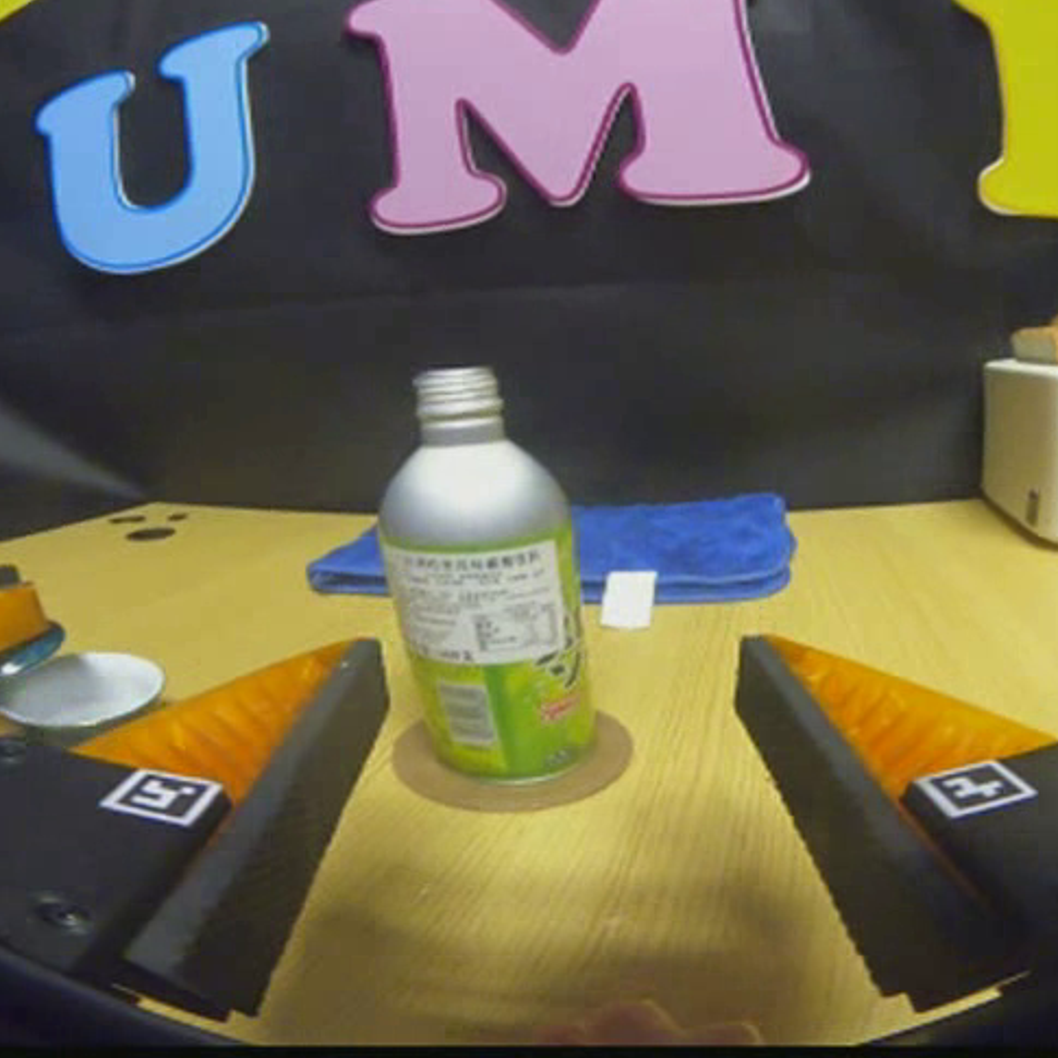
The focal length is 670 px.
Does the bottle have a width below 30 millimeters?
Nope.
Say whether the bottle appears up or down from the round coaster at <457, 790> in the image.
up
